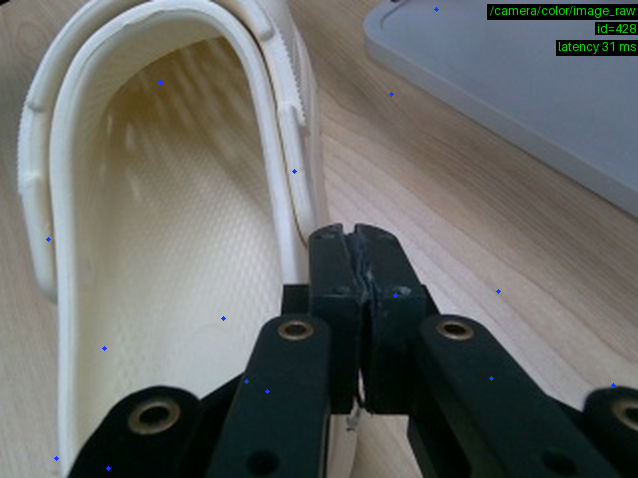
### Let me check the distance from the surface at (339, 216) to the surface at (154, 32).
approximately 10.8 centimeters

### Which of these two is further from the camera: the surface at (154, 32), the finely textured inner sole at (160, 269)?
the finely textured inner sole at (160, 269)

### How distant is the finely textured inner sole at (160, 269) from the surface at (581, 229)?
approximately 17.2 centimeters

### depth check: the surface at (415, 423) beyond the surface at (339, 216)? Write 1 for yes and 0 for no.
0

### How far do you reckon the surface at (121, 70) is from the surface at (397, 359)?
approximately 10.9 centimeters

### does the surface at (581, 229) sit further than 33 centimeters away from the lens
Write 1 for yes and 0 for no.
0

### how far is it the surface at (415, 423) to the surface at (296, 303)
approximately 3.0 centimeters

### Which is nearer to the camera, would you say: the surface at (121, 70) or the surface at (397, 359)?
the surface at (397, 359)

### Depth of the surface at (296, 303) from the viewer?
approximately 8.2 centimeters

